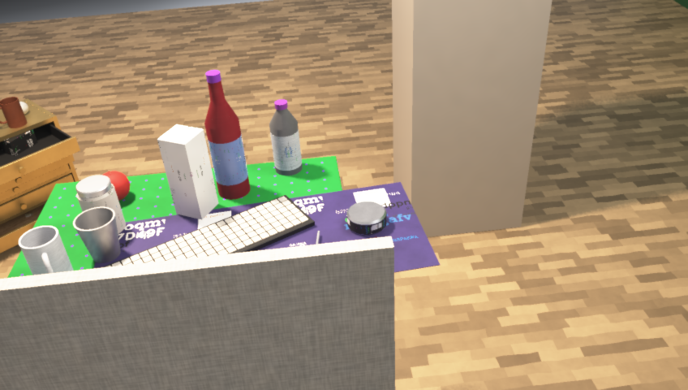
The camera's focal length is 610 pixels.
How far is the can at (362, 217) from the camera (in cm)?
128.4
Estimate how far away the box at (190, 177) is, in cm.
135.3
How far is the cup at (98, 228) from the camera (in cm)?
125.3
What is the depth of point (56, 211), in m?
1.433
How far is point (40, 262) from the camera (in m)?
1.177
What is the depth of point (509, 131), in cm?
232.9
